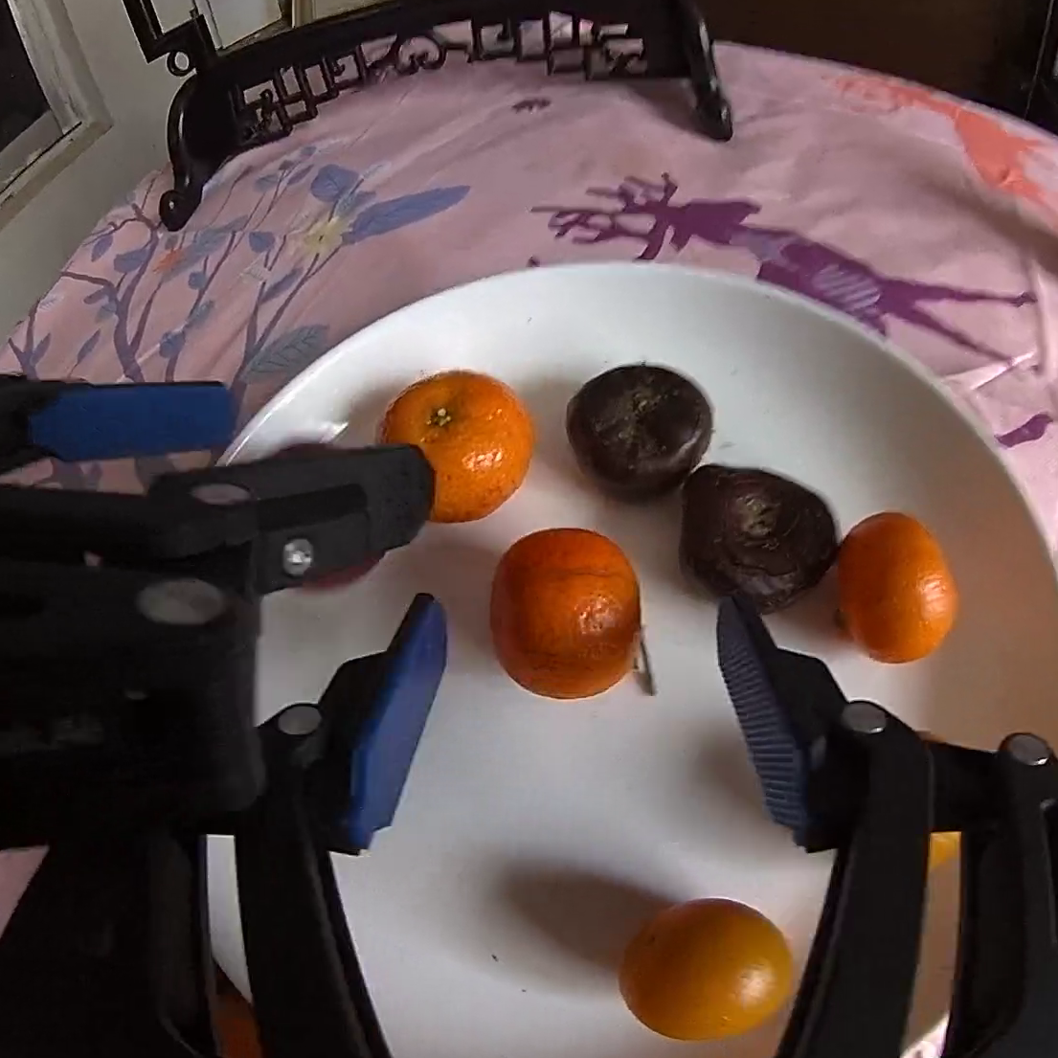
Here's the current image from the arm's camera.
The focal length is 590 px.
Question: Depth comparison between the mandarin and the white plate: which is farther?
Answer: The white plate.

Question: Checking: how far is the dark carved stand from my camera right now?
Answer: 11.4 inches.

Question: Let's figure out how wide the mandarin is.
Answer: 1.3 inches.

Question: Calculate the distance from the dark carved stand near (454, 10) to the mandarin near (566, 612).
Answer: 14.4 inches.

